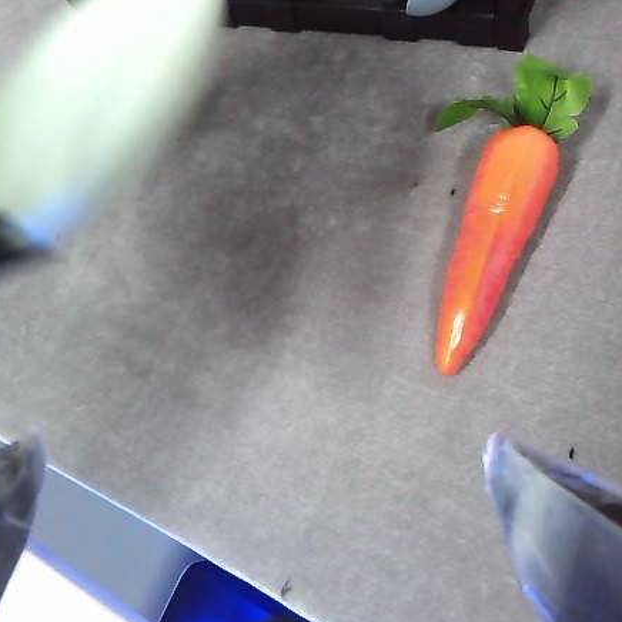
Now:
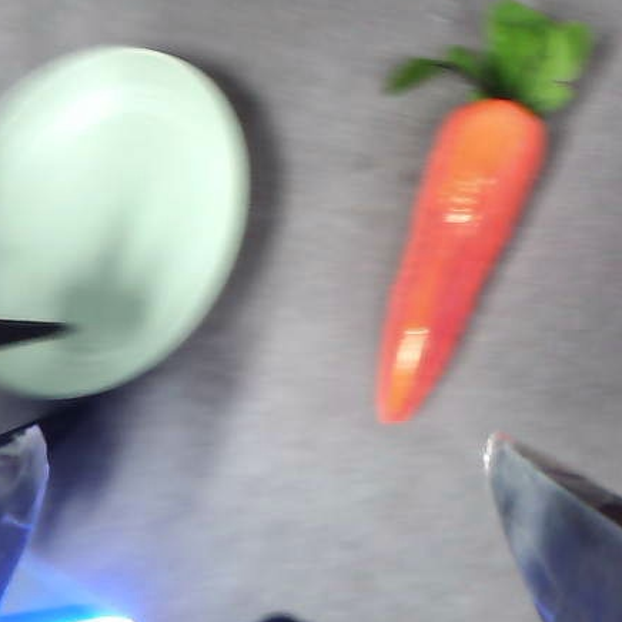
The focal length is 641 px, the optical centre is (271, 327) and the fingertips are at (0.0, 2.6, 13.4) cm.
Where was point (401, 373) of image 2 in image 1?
[455, 333]
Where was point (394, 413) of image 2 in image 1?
[450, 366]
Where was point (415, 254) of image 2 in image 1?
[462, 241]
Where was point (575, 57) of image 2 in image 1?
[582, 99]
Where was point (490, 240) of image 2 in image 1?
[521, 229]
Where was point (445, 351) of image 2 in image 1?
[489, 317]
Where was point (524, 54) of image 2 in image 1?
[542, 96]
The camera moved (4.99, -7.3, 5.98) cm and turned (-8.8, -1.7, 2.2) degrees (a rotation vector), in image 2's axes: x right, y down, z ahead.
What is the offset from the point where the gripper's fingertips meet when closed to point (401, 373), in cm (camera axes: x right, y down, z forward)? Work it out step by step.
In image 1: (455, 333)
Lens distortion: small
Without the rotation = (455, 333) rotated by (8.8, 1.7, -2.2) degrees = (476, 226)
Shift in y = 226 − 373 = -147 px
Pixels from centre = 226 − 327 = -101 px
Depth = (focal length × move down − pixels from centre × move ahead) ÷ shift = (641 × (-7.3) − (-101) × 5.98) ÷ (-147) = (-4679.3 − (-603.98)) ÷ (-147) = -4075.32 ÷ (-147) = 27.7 cm
Right of the camera = (x − centre x) × depth ÷ focal length = (401 − 271) × 27.7 ÷ 641 = 5.6 cm
Down from the camera = (y − centre y) × depth ÷ focal length = (373 − 327) × 27.7 ÷ 641 = 2.0 cm
From the fingertips = (right, down, depth) − fingertips = (5.6, 2.0, 27.7) − (0.0, 2.6, 13.4) = (5.6, -0.6, 14.3) cm
Between the fingers? no
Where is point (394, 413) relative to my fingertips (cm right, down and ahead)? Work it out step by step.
In image 1: (450, 366)
Lens distortion: small
Without the rotation = (450, 366) rotated by (8.8, 1.7, -2.2) degrees = (471, 260)
Shift in y = 260 − 413 = -153 px
Pixels from centre = 260 − 327 = -67 px
Depth = (focal length × move down − pixels from centre × move ahead) ÷ shift = (641 × (-7.3) − (-67) × 5.98) ÷ (-153) = (-4679.3 − (-400.66)) ÷ (-153) = -4278.64 ÷ (-153) = 28.0 cm
Right of the camera = (x − centre x) × depth ÷ focal length = (394 − 271) × 28.0 ÷ 641 = 5.4 cm
Down from the camera = (y − centre y) × depth ÷ focal length = (413 − 327) × 28.0 ÷ 641 = 3.8 cm
From the fingertips = (right, down, depth) − fingertips = (5.4, 3.8, 28.0) − (0.0, 2.6, 13.4) = (5.4, 1.2, 14.6) cm
Between the fingers? no
